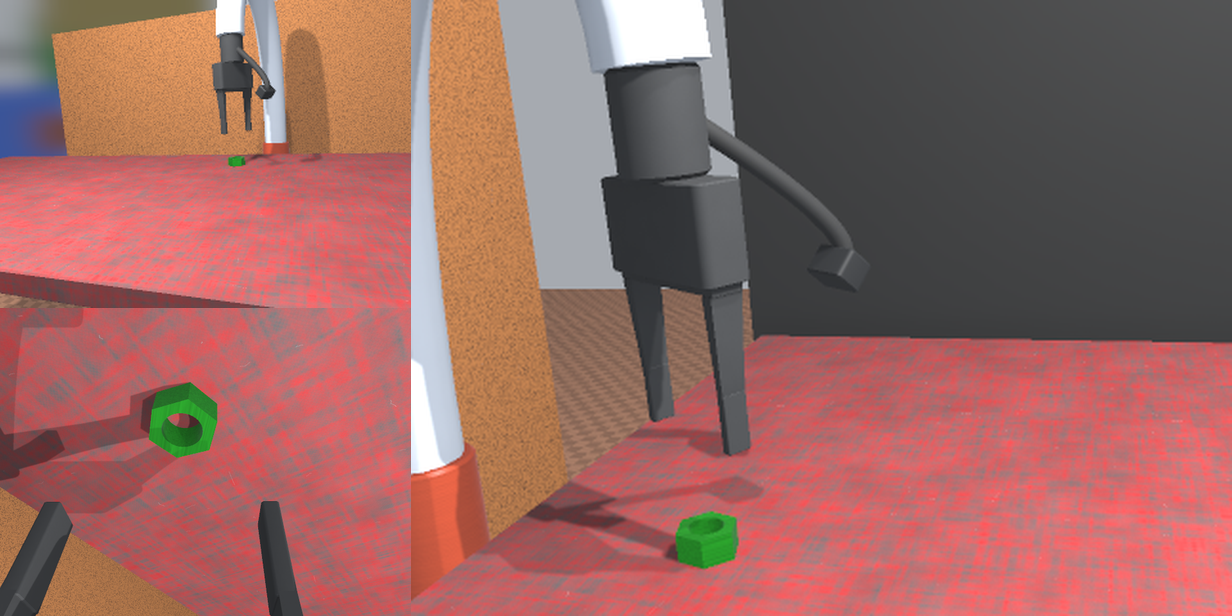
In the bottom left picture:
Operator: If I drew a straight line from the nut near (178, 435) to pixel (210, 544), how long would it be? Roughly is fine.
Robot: I get 0.14 m.
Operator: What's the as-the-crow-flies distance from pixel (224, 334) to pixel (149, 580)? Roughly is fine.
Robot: Just about 0.29 m.
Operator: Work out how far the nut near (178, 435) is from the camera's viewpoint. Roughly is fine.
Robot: Depth: 0.20 m.
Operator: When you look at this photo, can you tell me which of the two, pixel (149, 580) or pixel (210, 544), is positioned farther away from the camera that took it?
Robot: Pixel (149, 580) is further.
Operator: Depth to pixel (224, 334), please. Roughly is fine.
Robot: Roughly 0.17 m from the viewpoint.
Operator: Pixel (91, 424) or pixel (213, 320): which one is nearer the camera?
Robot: Looks like pixel (213, 320).
